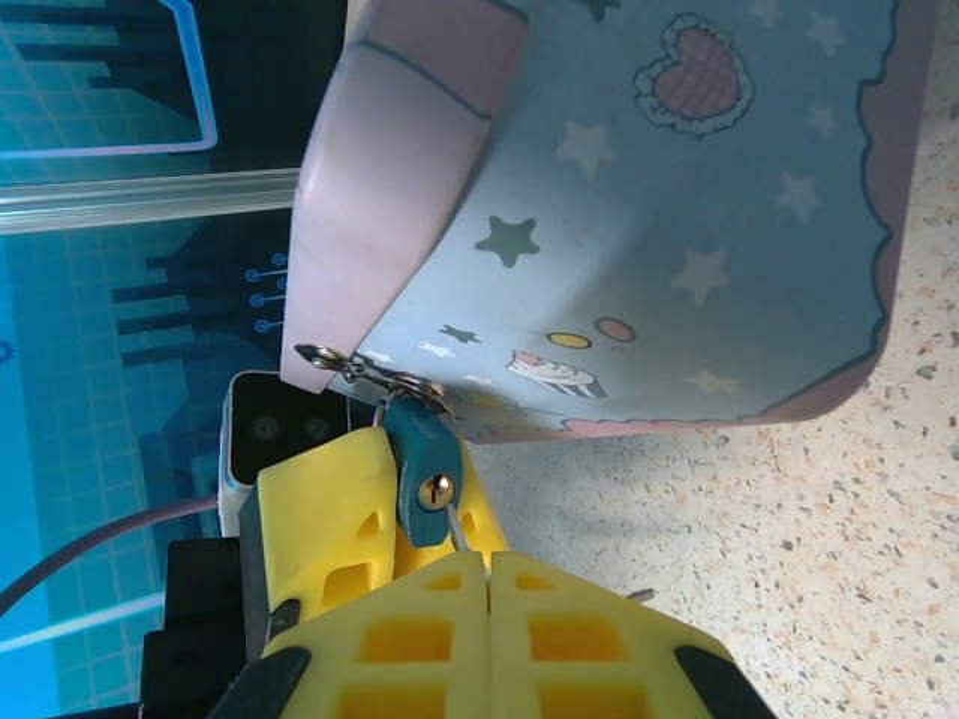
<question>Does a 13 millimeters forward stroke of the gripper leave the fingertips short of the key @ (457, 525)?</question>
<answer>yes</answer>
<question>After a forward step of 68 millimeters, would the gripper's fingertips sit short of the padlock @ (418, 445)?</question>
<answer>no</answer>
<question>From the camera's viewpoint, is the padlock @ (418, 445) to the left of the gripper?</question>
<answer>yes</answer>
